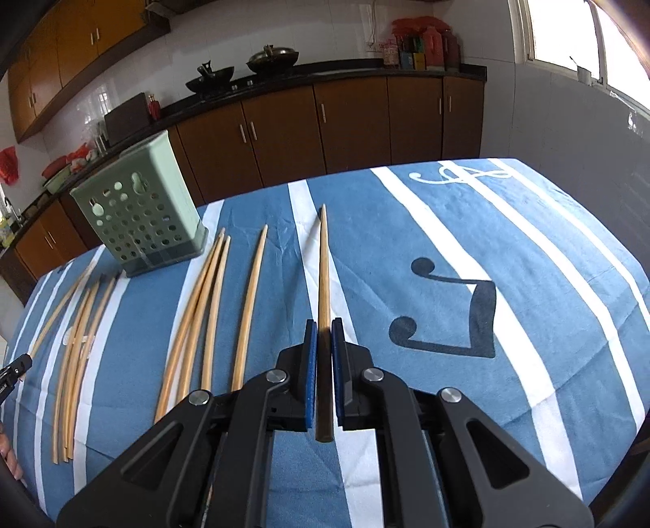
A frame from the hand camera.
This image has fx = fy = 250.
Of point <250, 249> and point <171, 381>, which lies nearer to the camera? Point <171, 381>
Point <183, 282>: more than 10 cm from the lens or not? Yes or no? Yes
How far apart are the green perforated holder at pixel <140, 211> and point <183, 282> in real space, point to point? 9.1 cm
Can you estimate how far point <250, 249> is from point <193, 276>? 6.9 cm
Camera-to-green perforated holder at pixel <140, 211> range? 20.9 cm
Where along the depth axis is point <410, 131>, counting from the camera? 129.3 cm
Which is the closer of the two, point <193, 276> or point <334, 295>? Point <334, 295>
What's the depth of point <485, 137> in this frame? 132.6 cm
